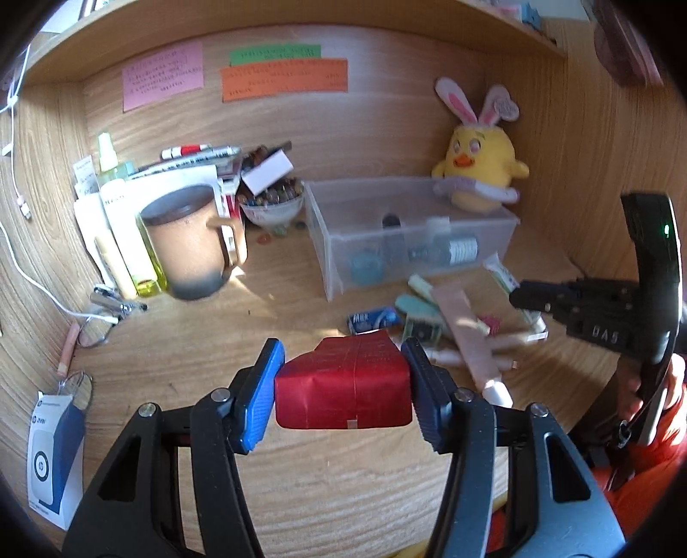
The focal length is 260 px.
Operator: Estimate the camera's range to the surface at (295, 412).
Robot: 3.4 in
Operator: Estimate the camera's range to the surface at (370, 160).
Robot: 18.3 in
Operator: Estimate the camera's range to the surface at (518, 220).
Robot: 11.1 in
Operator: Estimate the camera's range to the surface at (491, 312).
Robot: 10.2 in
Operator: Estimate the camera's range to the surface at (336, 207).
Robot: 15.1 in
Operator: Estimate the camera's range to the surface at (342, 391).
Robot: 3.4 in
